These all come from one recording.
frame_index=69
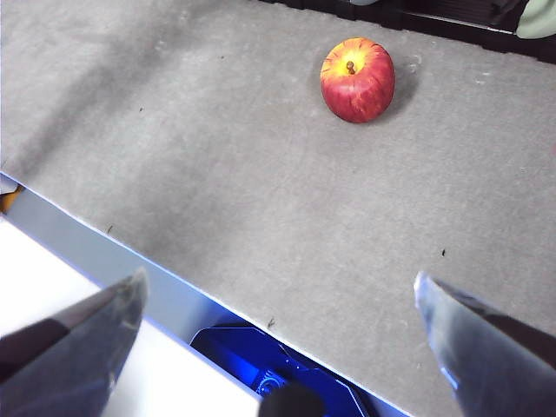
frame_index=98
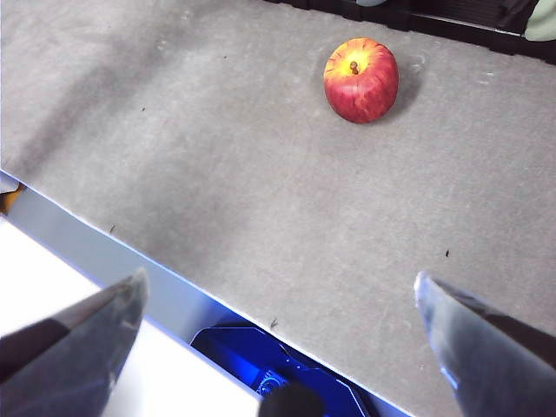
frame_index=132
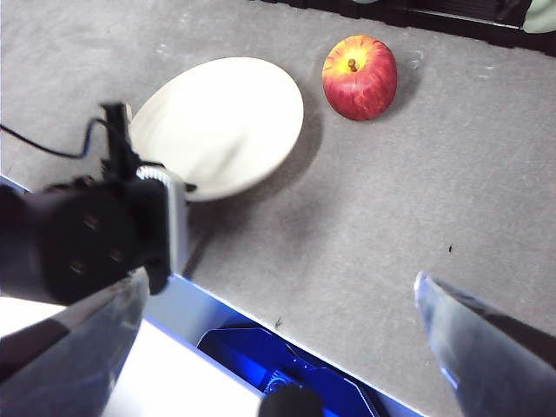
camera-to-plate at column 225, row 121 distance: 17.9 in
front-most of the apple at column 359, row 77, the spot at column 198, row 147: the apple at column 359, row 77
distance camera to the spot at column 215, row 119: 18.1 in
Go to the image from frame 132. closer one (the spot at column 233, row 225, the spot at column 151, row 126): the spot at column 233, row 225
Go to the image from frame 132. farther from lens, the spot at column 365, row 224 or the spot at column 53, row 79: the spot at column 53, row 79
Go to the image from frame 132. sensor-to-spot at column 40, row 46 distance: 24.1 in
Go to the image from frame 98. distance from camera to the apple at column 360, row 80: 13.7 in
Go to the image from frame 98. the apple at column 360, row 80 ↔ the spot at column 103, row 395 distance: 12.4 in
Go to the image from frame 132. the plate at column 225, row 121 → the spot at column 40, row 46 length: 14.9 in
